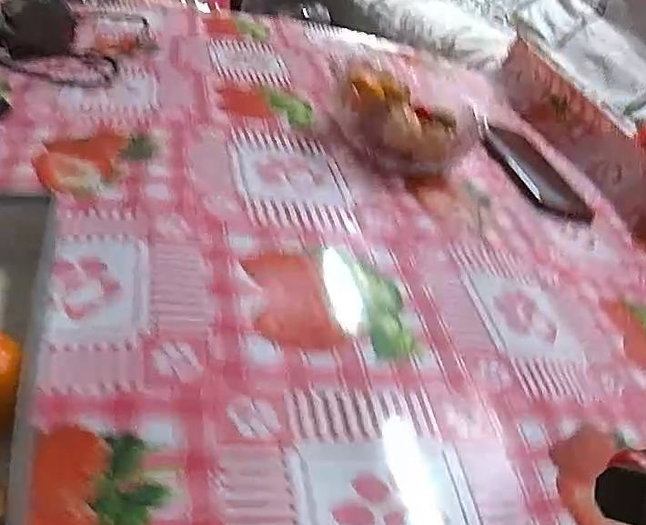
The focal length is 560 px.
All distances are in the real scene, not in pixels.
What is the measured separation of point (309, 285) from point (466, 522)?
139mm

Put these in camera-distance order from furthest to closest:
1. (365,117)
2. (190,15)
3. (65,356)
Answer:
(190,15)
(365,117)
(65,356)

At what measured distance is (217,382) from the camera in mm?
220

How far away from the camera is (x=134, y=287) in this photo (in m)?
0.250

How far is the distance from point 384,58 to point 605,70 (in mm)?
1449

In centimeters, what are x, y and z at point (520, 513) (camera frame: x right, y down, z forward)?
(8.7, 10.1, 21.0)

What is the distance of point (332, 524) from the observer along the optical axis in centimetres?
18.3

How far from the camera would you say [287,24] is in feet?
2.349

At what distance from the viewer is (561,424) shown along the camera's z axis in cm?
26.0

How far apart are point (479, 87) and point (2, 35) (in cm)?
58.0

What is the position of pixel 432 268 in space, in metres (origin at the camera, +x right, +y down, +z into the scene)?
(0.065, 0.002, 0.332)

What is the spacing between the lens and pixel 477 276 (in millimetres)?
341

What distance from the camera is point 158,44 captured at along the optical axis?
547 millimetres

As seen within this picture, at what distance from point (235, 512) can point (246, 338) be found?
0.279ft

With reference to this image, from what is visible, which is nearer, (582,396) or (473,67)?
(582,396)

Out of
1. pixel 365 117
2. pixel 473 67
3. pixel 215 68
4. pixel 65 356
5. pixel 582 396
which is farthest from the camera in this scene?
pixel 473 67

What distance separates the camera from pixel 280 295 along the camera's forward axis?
27.3 cm

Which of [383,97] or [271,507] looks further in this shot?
[383,97]

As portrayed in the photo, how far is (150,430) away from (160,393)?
0.061 ft

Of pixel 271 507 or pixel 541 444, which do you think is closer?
pixel 271 507

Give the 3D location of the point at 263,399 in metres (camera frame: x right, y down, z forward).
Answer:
(-0.024, 0.055, 0.219)

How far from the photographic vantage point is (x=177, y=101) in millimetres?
429

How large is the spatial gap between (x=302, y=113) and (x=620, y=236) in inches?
12.44
